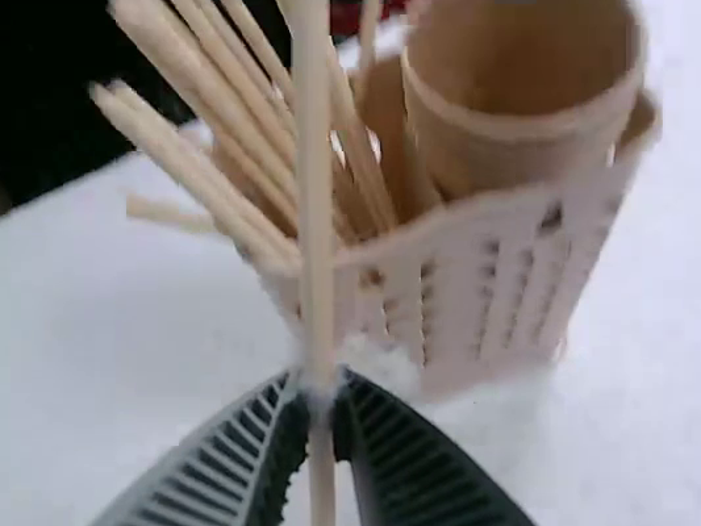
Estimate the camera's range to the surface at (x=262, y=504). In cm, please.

9.2

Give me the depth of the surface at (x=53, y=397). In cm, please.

36.7

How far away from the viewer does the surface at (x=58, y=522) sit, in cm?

32.7

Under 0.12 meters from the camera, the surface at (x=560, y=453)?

Nope.

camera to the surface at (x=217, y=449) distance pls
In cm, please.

10.2

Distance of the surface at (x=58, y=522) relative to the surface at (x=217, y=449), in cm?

28.8

